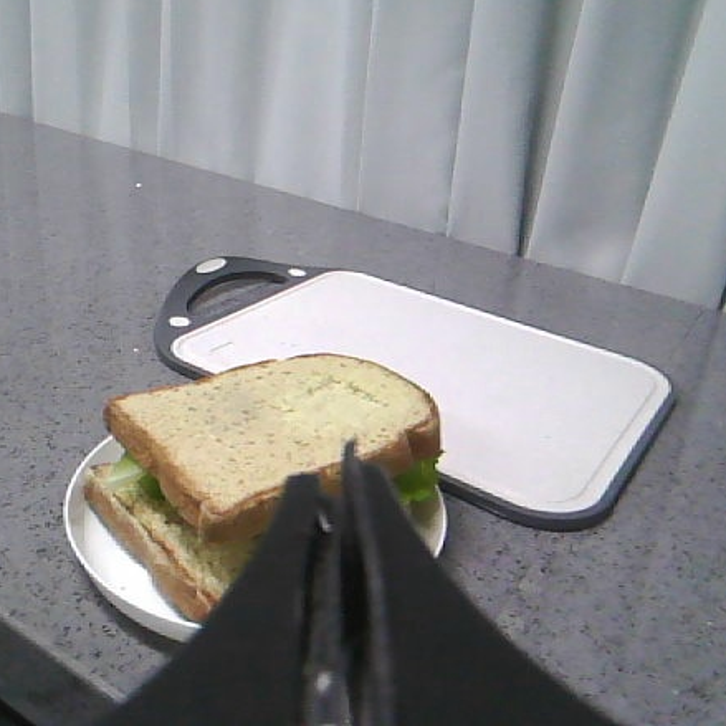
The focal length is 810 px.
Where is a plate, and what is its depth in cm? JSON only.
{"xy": [123, 581], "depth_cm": 36.0}
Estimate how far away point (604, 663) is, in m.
0.349
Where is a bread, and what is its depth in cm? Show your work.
Pixel: (222, 437)
Endpoints: (153, 474), (435, 406)
Size in the image = √((435 − 153)² + (474 − 406)²) = 290 px
Actual size ≈ 13.8 cm
Distance from the camera = focal length × actual size / size in the image = 810 × 13.8 / 290 = 38.5 cm
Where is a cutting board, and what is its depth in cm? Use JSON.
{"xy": [553, 419], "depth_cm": 52.5}
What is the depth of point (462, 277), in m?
0.773
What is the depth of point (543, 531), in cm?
42.8
